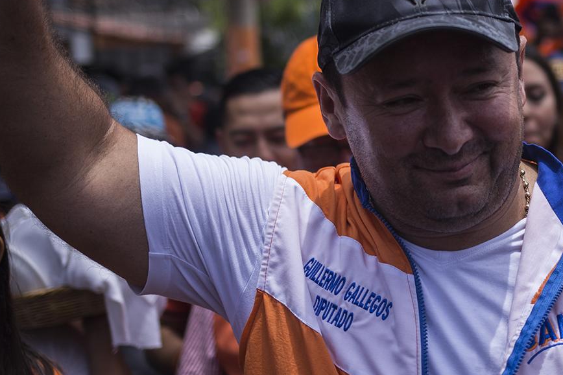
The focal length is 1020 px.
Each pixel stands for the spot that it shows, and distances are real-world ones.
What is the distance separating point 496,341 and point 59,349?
1.75m

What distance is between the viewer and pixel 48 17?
1.74m

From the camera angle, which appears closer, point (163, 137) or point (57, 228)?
point (57, 228)

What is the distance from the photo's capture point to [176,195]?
1.77 metres

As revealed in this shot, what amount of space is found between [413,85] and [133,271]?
58 cm

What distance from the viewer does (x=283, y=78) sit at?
3440 millimetres

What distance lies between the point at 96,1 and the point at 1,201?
18.3 metres

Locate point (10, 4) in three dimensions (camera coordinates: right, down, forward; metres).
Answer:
(-0.41, -0.28, 1.62)

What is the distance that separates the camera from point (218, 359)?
3.02m

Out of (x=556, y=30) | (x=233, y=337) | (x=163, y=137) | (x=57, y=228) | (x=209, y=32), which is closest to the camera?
(x=57, y=228)

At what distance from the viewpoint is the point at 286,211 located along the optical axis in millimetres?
1845

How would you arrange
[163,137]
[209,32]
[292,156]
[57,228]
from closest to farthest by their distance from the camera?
1. [57,228]
2. [292,156]
3. [163,137]
4. [209,32]

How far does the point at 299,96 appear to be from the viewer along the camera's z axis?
3.32 meters

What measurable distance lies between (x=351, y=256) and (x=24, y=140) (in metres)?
0.57

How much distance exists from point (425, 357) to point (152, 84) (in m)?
8.18

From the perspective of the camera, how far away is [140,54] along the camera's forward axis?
2539 cm

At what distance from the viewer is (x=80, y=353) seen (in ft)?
10.2

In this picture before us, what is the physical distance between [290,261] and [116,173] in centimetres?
33

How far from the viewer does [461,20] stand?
1.63 m

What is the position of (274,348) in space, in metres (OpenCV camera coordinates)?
(-0.01, 0.27, 1.76)

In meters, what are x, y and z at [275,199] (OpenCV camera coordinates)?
(-0.01, 0.02, 1.86)

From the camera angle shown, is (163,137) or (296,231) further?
(163,137)
